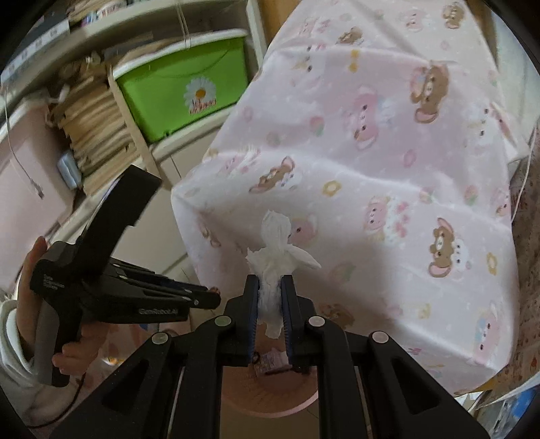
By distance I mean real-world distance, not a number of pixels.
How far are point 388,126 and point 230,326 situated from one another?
285 mm

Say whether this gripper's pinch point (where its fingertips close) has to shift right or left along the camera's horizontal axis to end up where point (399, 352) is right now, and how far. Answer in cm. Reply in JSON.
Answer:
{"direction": "right", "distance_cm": 4.5}

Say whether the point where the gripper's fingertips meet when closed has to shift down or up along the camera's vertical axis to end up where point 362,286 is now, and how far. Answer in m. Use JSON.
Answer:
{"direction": "down", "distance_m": 0.021}

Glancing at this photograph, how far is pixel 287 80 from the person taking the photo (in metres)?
0.26

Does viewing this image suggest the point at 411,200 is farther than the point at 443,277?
Yes

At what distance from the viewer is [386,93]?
0.19 m

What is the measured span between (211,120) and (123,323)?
60.5 cm

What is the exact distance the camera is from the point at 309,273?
8.07 inches

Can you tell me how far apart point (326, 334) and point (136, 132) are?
1.925ft

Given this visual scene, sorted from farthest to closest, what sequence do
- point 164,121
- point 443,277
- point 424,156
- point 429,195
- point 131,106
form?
1. point 164,121
2. point 131,106
3. point 429,195
4. point 424,156
5. point 443,277

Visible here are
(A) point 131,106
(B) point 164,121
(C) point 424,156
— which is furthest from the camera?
(B) point 164,121

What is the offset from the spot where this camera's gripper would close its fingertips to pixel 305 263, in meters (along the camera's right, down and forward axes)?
(0.025, -0.010, 0.018)

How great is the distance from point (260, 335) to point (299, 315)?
0.49m

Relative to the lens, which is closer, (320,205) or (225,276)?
(320,205)

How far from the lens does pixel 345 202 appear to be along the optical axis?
25.9cm

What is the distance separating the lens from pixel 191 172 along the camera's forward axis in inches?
15.20

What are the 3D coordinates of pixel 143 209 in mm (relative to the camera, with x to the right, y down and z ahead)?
(-83, -12, 119)

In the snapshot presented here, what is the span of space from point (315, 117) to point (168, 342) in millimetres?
321

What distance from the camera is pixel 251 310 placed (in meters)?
0.09

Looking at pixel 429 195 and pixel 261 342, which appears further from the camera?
pixel 261 342

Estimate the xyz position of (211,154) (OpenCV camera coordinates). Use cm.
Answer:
(-12.3, -15.5, 41.1)

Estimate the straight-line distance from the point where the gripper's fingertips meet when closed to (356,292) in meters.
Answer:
0.10

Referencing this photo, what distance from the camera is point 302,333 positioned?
0.239 ft

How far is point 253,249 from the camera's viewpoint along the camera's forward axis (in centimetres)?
25.8

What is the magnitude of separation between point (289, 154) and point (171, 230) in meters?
0.49

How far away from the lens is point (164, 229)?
62.1 cm

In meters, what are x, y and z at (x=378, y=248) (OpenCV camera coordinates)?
(0.120, 0.023, 0.205)
